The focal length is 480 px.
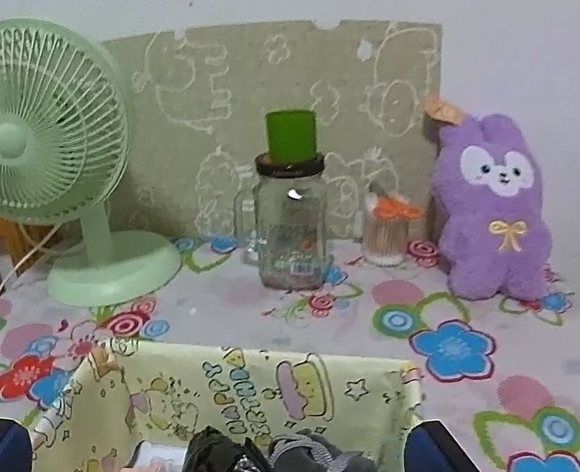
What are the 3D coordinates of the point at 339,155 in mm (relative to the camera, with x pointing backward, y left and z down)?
(-610, -65, -103)

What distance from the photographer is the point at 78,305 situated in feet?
1.663

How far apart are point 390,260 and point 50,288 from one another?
0.417m

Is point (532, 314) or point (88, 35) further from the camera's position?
point (88, 35)

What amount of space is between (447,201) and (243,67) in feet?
0.960

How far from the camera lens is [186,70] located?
0.579 meters

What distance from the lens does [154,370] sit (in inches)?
10.96

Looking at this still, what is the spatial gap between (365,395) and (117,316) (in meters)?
0.319

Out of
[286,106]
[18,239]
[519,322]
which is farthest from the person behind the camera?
[18,239]

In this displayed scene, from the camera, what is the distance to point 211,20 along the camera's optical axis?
551 mm

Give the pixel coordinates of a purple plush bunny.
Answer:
[492,206]

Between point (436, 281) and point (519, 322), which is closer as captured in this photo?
point (519, 322)

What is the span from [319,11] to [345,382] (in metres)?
0.448

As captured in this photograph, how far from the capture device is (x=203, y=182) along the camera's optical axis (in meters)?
0.639

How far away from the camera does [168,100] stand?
59.6cm

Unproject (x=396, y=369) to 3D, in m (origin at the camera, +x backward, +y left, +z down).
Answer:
(-0.259, -0.062, 0.074)

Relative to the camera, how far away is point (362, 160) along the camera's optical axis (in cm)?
61.0

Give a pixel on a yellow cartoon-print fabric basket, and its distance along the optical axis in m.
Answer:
(259,381), 0.273 m

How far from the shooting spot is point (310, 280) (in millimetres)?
518
